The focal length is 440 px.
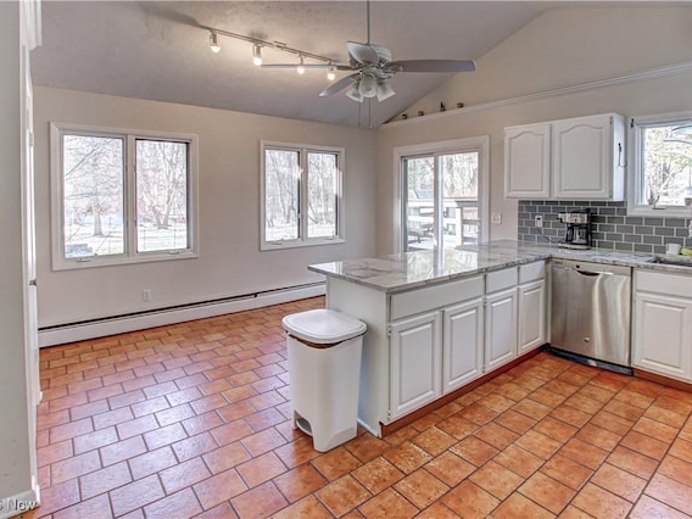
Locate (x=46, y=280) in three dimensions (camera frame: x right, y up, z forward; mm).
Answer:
(-2829, -202, 4257)

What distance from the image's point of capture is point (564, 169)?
13.0 ft

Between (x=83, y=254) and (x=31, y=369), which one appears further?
(x=83, y=254)

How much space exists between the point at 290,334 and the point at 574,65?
12.6 ft

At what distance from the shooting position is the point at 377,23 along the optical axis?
13.5 ft

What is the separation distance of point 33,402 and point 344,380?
5.01 ft

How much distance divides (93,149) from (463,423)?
4.23m

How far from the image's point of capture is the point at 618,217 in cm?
400

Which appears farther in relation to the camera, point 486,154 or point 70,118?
point 486,154

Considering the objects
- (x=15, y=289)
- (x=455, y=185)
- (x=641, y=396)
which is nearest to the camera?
(x=15, y=289)

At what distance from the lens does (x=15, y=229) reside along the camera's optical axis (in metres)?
1.94

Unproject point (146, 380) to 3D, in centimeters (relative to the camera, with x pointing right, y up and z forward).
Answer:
(-155, -95, 349)

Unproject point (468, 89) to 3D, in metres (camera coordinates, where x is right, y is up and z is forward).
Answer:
(1.46, 2.02, 5.21)

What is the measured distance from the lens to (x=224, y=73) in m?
4.47

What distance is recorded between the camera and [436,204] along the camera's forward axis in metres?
5.86

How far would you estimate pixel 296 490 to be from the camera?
2.17 meters

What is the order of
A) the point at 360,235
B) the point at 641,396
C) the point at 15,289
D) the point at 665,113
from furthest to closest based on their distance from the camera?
the point at 360,235
the point at 665,113
the point at 641,396
the point at 15,289

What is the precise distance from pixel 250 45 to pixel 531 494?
13.4ft

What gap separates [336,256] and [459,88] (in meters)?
2.75

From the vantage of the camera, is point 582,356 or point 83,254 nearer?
point 582,356

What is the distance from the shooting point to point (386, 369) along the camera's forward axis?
256 centimetres

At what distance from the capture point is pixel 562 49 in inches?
170

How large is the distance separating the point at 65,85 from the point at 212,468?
3.74m
